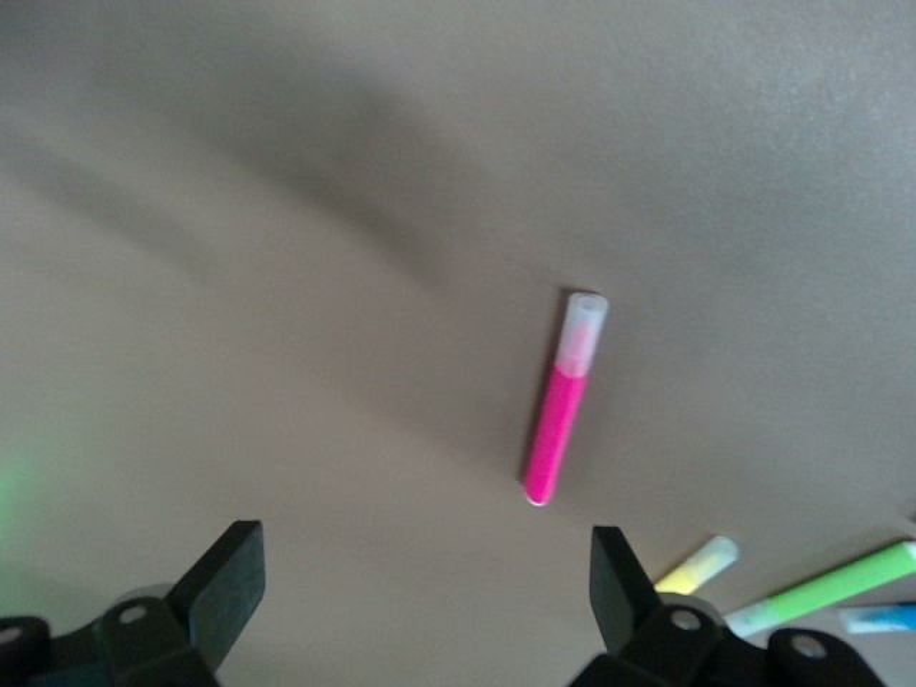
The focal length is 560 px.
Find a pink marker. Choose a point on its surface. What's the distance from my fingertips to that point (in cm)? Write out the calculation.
Where the fingertips would meet: at (427, 559), depth ≈ 16.4 cm
Pink marker: at (587, 308), depth ≈ 22.5 cm
Forward = object depth − fingertip depth = 22.5 − 16.4 = 6.1 cm
Right of the fingertips ≈ 6.1 cm
Down from the fingertips ≈ -7.9 cm
Straight-line distance = √(forward² + right² + down²) = √(6.1² + 6.1² + (-7.9)²) = 11.7 cm
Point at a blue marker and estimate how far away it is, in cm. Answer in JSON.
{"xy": [866, 619], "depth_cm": 36.7}
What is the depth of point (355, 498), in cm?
32.6
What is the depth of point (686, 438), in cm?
27.7
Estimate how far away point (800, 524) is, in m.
0.316
